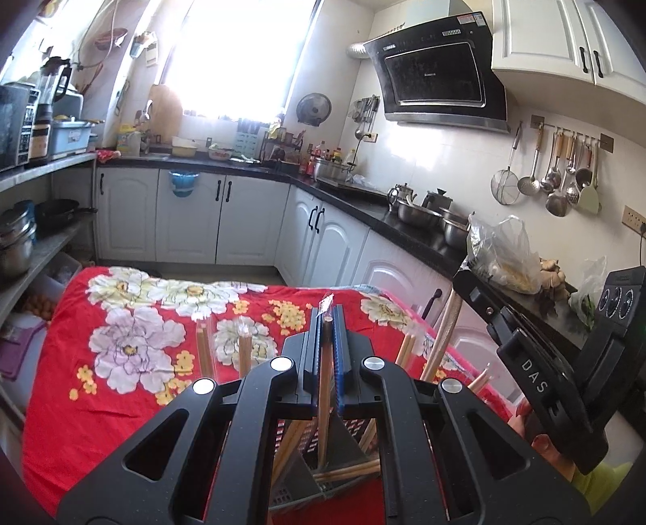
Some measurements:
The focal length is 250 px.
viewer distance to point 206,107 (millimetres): 1530
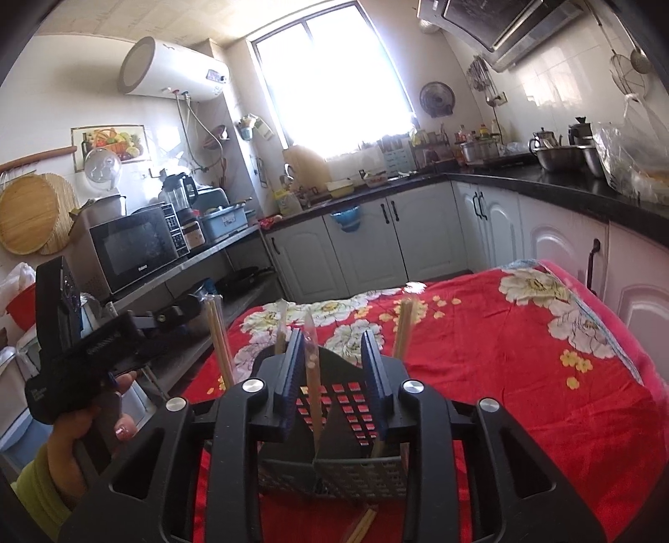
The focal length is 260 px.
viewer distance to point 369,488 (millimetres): 151
